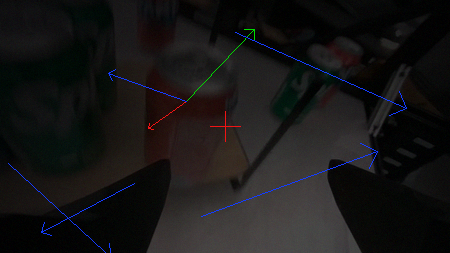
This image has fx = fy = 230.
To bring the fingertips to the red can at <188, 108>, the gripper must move 3.3 centimetres to the left, 2.0 centimetres up and 3.7 centimetres forward.
